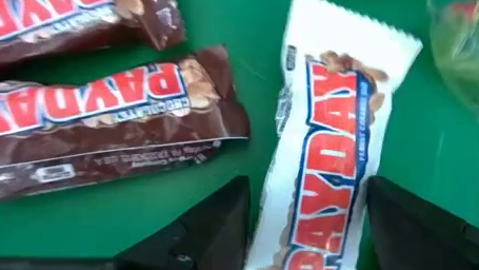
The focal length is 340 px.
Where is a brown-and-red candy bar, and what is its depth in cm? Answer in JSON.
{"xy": [26, 138], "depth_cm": 9.3}
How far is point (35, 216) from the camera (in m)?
0.110
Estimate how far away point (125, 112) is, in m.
0.097
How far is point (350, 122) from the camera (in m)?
0.102
